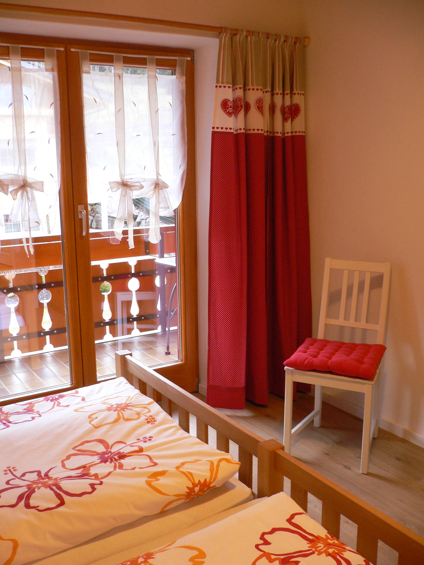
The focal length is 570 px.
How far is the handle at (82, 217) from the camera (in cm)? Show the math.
Endpoints: (81, 204), (83, 236)
Actual span ≈ 15.7 cm
Span in the image = sqrt((83 - 81)^2 + (236 - 204)^2) = 32 px
Distance = focal length * actual span / span in the image = 570 * 15.7 / 32 = 279.7 cm
